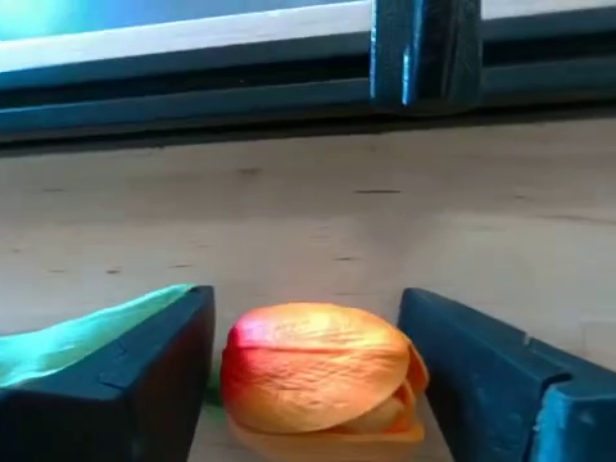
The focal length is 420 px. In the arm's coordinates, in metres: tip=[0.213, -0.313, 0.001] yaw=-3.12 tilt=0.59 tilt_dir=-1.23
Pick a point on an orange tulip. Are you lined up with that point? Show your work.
Orange tulip: at (321, 366)
Spot straight below the gripper: (317, 303)
Offset right in the picture ≈ 0.003 m
Offset up in the picture ≈ -0.014 m
Picture right, in the arm's axes = (cos(yaw), sin(yaw)) = (cos(-3.12), sin(-3.12)) = (-1.000, -0.022)
Picture up, in the arm's axes = (-sin(yaw), cos(yaw)) = (0.022, -1.000)
Move = offset right × picture right + offset up × picture up = 0.003 × (-1.000, -0.022) + (-0.014) × (0.022, -1.000) = (-0.003, 0.014) m
New position = tip + move = (0.213, -0.313) + (-0.003, 0.014) = (0.210, -0.299) m
Distance to move = √((-0.003)² + 0.014²) = 0.014 m
Lined up (within 0.02 m)? 0.014 < 0.02, so yes
